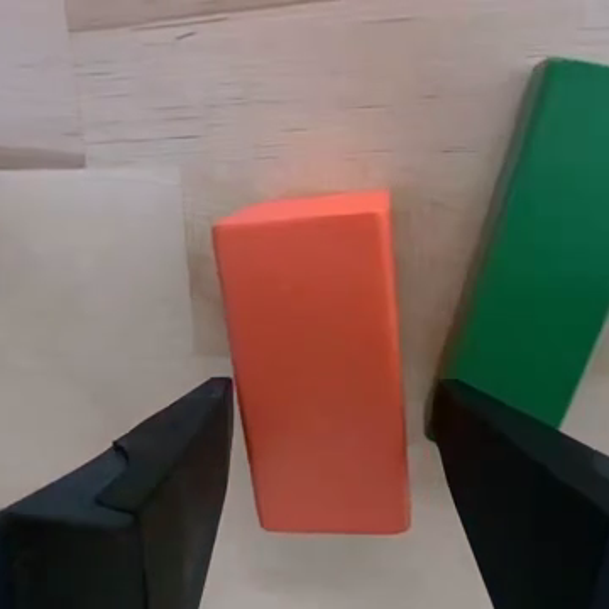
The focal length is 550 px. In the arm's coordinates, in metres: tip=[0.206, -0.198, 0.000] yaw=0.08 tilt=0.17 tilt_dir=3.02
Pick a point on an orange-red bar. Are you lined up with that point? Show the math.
Orange-red bar: pixel (317, 354)
Spot straight below the gripper: (345, 405)
Gap right in the picture ≈ -0.004 m
Gap up in the picture ≈ 0.018 m
Picture right, in the arm's axes = (cos(yaw), sin(yaw)) = (cos(0.08), sin(0.08)) = (0.997, 0.080)
Picture up, in the arm's axes = (-sin(yaw), cos(yaw)) = (-0.080, 0.997)
Move = gap right × picture right + gap up × picture up = -0.004 × (0.997, 0.080) + 0.018 × (-0.080, 0.997) = (-0.005, 0.018) m
New position = tip + move = (0.206, -0.198) + (-0.005, 0.018) = (0.201, -0.180) m
Distance to move = √((-0.005)² + 0.018²) = 0.019 m
Lined up (within 0.02 m)? 0.019 < 0.02, so yes
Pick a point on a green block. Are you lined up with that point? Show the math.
Green block: pixel (581, 237)
Spot straight below the gripper: (345, 405)
Gap right in the picture ≈ 0.040 m
Gap up in the picture ≈ 0.034 m
Picture right, in the arm's axes = (cos(yaw), sin(yaw)) = (cos(0.08), sin(0.08)) = (0.997, 0.080)
Picture up, in the arm's axes = (-sin(yaw), cos(yaw)) = (-0.080, 0.997)
Move = gap right × picture right + gap up × picture up = 0.040 × (0.997, 0.080) + 0.034 × (-0.080, 0.997) = (0.037, 0.037) m
New position = tip + move = (0.206, -0.198) + (0.037, 0.037) = (0.243, -0.161) m
Distance to move = √(0.037² + 0.037²) = 0.052 m
Lined up (within 0.02 m)? 0.052 ≥ 0.02, so no
